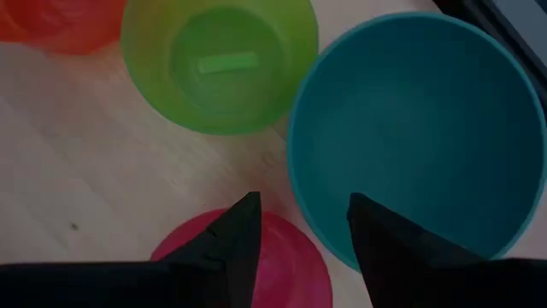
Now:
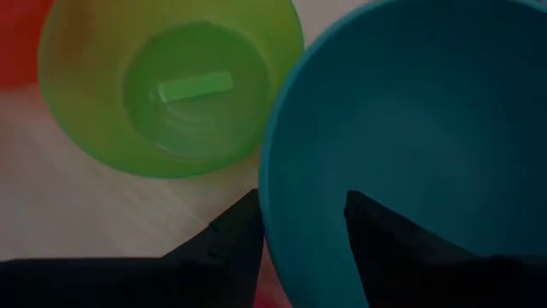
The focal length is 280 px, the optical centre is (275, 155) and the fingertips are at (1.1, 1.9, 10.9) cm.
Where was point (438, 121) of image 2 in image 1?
[412, 102]
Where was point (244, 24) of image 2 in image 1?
[268, 13]
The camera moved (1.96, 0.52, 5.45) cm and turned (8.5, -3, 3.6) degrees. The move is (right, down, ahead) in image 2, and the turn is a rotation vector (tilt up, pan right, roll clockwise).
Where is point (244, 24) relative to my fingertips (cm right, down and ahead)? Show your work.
In image 1: (268, 13)
Lens distortion: small
With the camera's turn undone = (268, 13) rotated by (-8.5, 3, -3.6) degrees = (276, 62)
Parallax in y = 62 - 24 = 38 px
Pixels from centre = 62 - 155 = -93 px
Depth = (focal length * move down - pixels from centre * move ahead) / parallax = (280 * 0.52 - (-93) * 5.45) / 38 = (145.6 - (-506.85)) / 38 = 652.45 / 38 = 17.2 cm
Right of the camera = (x - centre x) * depth / focal length = (244 - 275) * 17.2 / 280 = -1.9 cm
Down from the camera = (y - centre y) * depth / focal length = (24 - 155) * 17.2 / 280 = -8.0 cm
From the fingertips = (right, down, depth) - fingertips = (-1.9, -8.0, 17.2) - (1.1, 1.9, 10.9) = (-3.0, -9.9, 6.3) cm
Between the fingers? no
